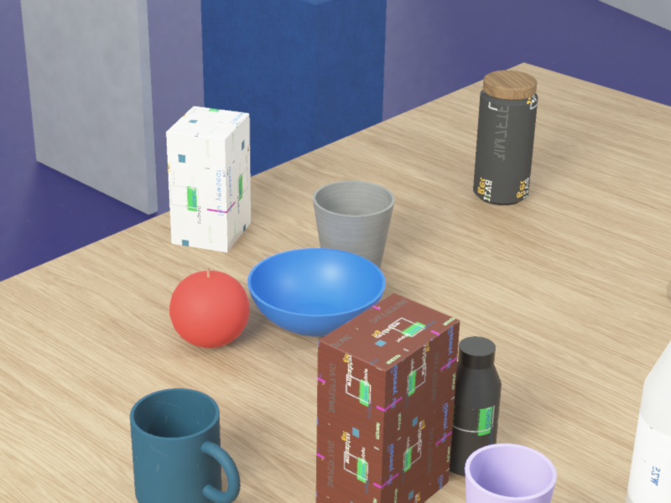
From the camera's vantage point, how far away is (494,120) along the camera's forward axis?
1.510 meters

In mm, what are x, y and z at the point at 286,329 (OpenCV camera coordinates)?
(-48, 75, 1274)

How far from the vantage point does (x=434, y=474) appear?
107.0cm

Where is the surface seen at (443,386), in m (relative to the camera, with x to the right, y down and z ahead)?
(0.085, 0.107, 1.034)

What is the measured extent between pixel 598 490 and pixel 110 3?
241.5cm

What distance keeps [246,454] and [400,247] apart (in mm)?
411

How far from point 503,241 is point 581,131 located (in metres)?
0.352

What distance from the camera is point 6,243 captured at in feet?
10.768

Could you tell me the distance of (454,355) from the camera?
3.382 ft

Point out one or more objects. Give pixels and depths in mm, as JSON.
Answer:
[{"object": "jar", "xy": [505, 137], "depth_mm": 1514}, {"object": "box", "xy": [209, 178], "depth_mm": 1408}]

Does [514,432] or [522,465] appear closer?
[522,465]

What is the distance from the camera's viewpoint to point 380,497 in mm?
1010

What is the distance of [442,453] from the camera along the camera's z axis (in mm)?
1070

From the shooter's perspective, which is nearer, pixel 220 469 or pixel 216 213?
pixel 220 469

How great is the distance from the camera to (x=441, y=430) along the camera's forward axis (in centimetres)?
105.5

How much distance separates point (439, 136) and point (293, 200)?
276 mm

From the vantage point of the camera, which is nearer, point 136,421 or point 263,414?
point 136,421

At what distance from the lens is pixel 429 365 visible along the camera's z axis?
1004 mm
